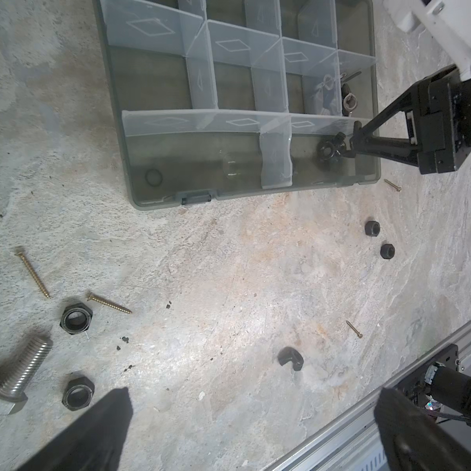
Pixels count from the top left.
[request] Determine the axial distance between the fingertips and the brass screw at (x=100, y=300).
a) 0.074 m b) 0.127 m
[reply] b) 0.127 m
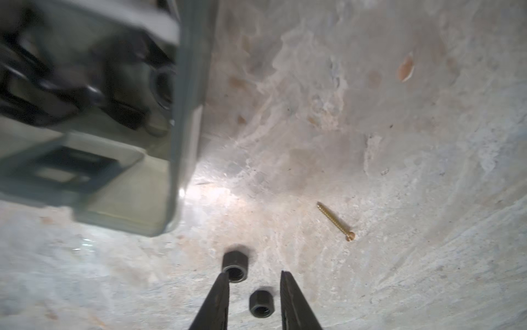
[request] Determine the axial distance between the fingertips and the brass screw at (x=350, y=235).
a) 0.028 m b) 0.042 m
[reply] b) 0.042 m
